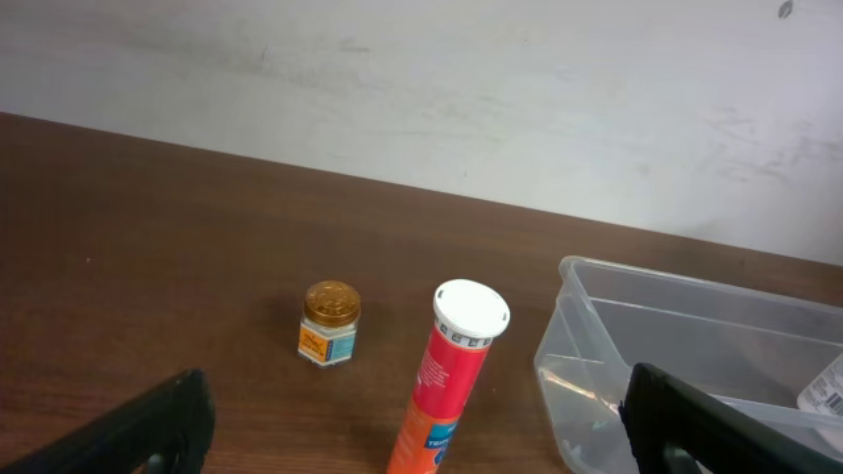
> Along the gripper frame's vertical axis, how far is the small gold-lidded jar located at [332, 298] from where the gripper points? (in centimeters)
9.8 centimeters down
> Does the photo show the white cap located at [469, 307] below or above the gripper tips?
Above
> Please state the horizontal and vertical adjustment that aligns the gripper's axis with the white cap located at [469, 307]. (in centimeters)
2.1 centimeters to the right, then 3.4 centimeters down
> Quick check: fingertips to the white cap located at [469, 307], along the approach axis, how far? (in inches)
Roughly 3.1 inches
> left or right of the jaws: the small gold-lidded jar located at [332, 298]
Left
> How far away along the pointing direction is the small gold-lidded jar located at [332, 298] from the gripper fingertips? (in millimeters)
Roughly 180 millimeters
